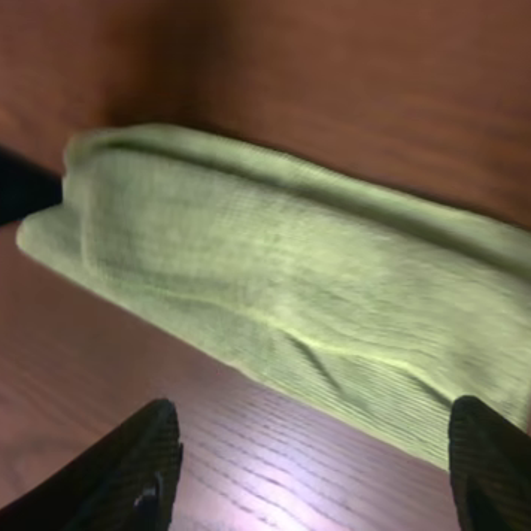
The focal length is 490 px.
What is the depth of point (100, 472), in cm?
6.5
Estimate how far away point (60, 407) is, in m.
0.32
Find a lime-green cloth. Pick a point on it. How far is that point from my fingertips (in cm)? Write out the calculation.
Where the fingertips would meet: at (306, 438), depth ≈ 9.5 cm
Lime-green cloth: at (363, 293), depth ≈ 25.3 cm
Forward = object depth - fingertip depth = 25.3 - 9.5 = 15.8 cm
Right of the fingertips ≈ 2.9 cm
Down from the fingertips ≈ -1.8 cm
Distance = √(forward² + right² + down²) = √(15.8² + 2.9² + (-1.8)²) = 16.2 cm
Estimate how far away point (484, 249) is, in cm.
25.0
